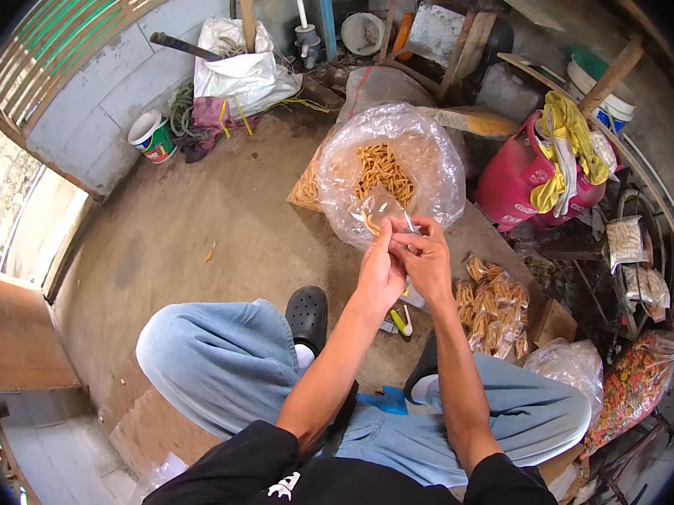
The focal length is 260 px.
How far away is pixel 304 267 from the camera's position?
776 mm

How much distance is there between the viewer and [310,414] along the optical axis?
31.2cm

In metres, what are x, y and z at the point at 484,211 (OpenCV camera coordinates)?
(0.505, -0.146, 0.773)

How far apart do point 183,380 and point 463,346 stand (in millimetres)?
388

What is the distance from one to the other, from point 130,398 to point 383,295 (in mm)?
1050

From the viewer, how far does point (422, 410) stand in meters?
0.636

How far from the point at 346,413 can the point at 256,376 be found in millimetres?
196

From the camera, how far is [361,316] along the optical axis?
0.353 metres

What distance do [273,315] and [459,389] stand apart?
387 mm

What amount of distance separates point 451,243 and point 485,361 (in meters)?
0.390

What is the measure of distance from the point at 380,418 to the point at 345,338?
22.0 cm

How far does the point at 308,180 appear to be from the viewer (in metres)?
0.709

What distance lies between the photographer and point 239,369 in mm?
311

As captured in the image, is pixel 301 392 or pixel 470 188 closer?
pixel 301 392

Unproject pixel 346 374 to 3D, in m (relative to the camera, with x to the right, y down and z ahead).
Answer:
(0.014, 0.176, 0.342)

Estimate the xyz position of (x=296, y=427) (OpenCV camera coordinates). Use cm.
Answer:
(-5.7, 24.9, 30.4)

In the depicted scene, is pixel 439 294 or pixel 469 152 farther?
pixel 469 152

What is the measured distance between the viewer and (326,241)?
79.1cm

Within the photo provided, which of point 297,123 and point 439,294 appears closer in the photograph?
point 439,294

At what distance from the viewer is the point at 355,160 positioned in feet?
1.945

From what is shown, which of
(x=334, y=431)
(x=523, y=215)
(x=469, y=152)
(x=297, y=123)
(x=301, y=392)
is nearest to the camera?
(x=301, y=392)

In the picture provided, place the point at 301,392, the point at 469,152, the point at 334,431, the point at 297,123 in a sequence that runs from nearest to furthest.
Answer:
the point at 301,392
the point at 334,431
the point at 469,152
the point at 297,123

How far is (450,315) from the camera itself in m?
0.345
